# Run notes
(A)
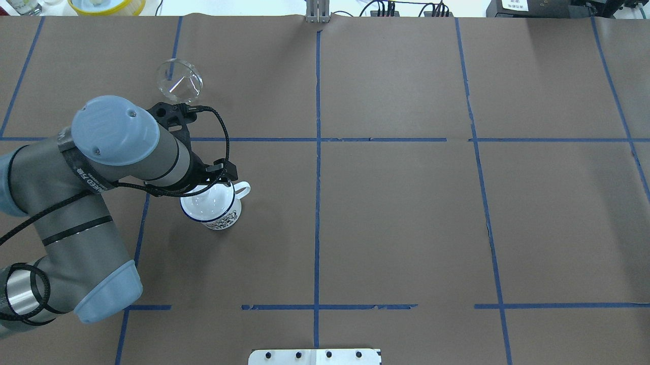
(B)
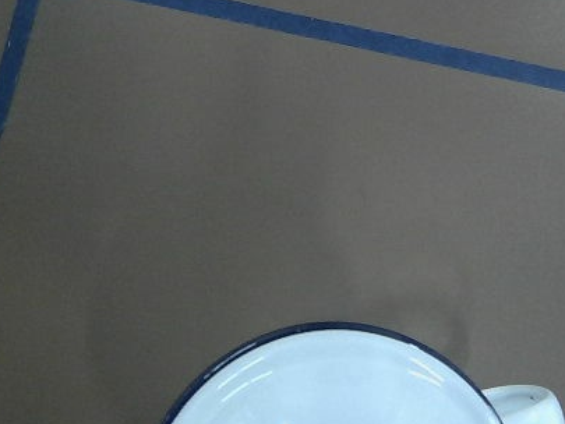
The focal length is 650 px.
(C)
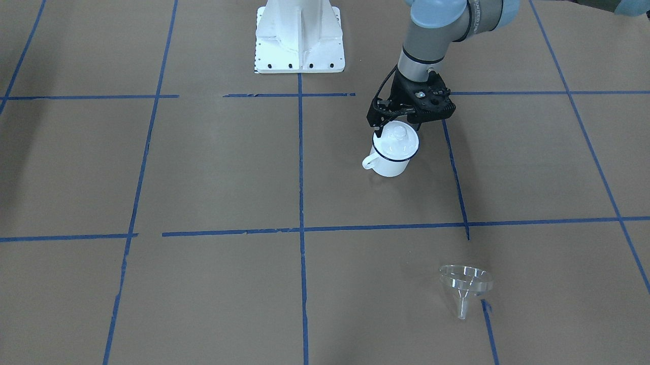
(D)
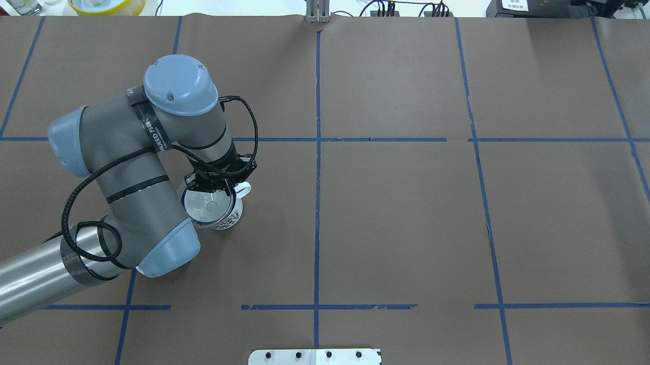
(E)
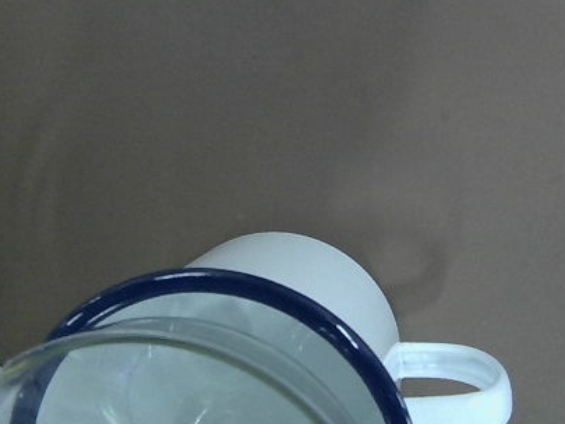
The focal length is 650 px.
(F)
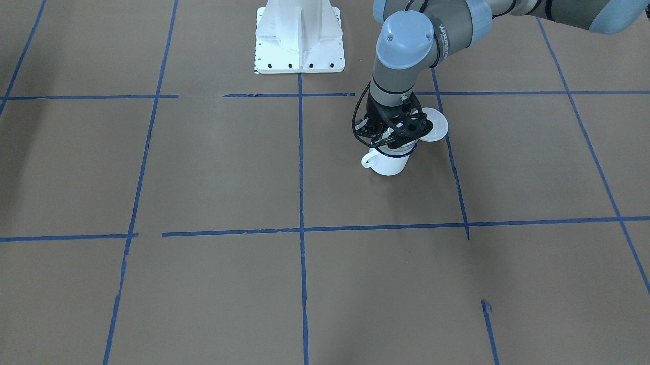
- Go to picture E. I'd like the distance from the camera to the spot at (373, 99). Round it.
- about 26 centimeters
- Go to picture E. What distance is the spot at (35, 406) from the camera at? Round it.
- about 19 centimeters
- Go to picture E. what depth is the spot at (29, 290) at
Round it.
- about 29 centimeters
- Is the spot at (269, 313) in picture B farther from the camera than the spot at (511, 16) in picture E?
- yep
